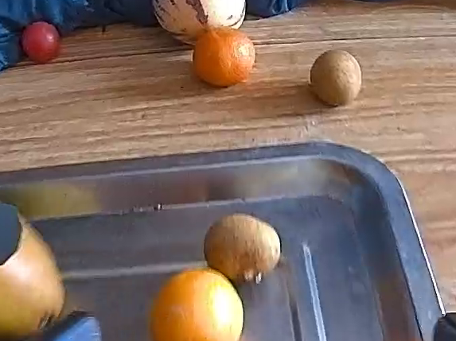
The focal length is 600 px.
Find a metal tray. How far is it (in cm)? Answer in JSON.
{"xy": [341, 324], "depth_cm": 22.2}
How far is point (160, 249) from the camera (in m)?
0.248
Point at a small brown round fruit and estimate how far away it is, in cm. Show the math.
Pixel: (337, 73)
Endpoints: (335, 49), (335, 106)
Size in pixels = 106 - 49 = 57 px
Real size: about 2.9 cm
Depth = focal length * real size / size in pixels = 600 * 2.9 / 57 = 30.5 cm
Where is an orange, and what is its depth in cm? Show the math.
Pixel: (195, 317)
Endpoints: (150, 317), (242, 317)
Size in pixels = 242 - 150 = 92 px
Real size: about 3.2 cm
Depth = focal length * real size / size in pixels = 600 * 3.2 / 92 = 20.9 cm
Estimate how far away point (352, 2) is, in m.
0.374
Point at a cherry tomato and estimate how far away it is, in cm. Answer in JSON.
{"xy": [40, 40], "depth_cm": 33.4}
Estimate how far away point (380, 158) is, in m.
0.281
